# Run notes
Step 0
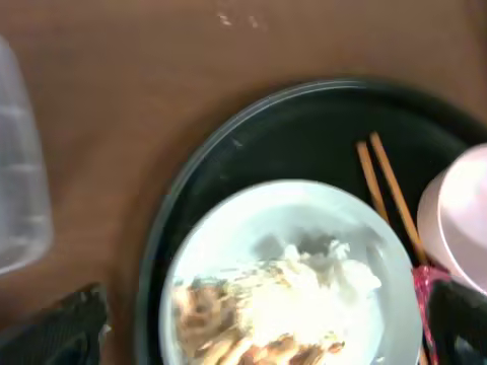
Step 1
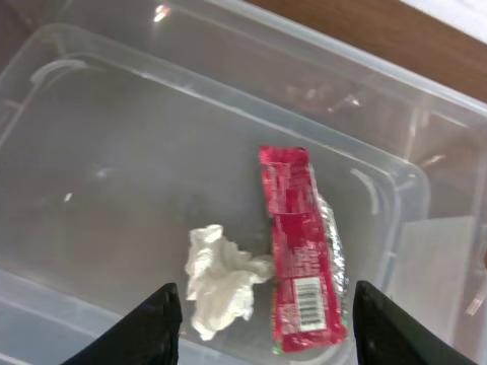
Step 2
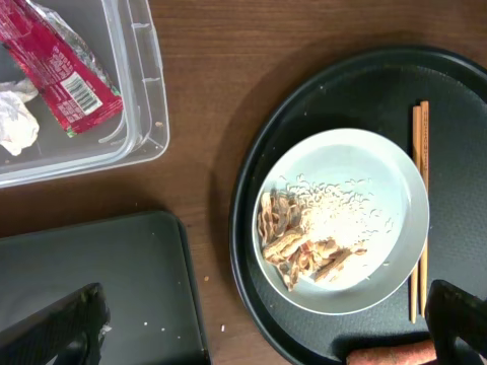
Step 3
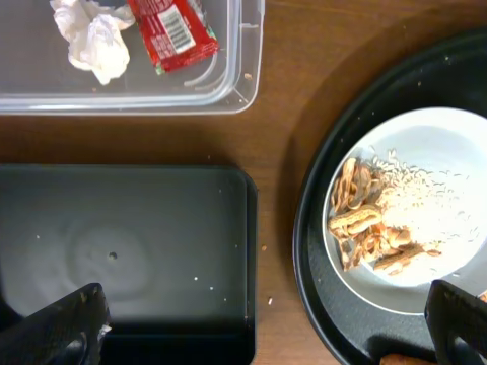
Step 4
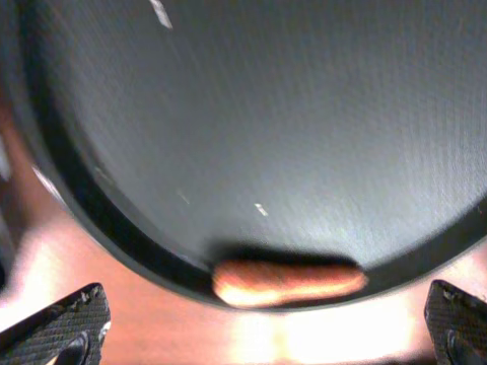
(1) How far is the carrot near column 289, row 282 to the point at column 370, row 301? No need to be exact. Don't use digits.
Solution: One hundred fifteen millimetres.
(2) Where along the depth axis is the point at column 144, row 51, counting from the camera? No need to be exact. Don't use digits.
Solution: One hundred eighty millimetres.
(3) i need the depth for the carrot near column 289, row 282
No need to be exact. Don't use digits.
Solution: Two hundred fifty-two millimetres.
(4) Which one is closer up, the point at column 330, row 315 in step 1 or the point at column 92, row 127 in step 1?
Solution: The point at column 330, row 315 in step 1.
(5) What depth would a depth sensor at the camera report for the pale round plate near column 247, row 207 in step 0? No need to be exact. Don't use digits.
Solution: Two hundred fifty-seven millimetres.
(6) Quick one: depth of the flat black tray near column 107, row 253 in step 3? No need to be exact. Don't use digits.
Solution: Three hundred eighteen millimetres.
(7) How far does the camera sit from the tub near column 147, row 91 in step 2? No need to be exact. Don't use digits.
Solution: Three hundred millimetres.
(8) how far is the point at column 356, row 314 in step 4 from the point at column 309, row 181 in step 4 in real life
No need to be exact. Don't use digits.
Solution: One hundred seventy-three millimetres.
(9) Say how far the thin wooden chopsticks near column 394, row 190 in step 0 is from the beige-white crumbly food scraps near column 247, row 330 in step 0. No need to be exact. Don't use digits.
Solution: One hundred sixty-nine millimetres.
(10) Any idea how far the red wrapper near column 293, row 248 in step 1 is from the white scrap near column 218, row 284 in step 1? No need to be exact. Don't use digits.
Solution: Fifty-four millimetres.
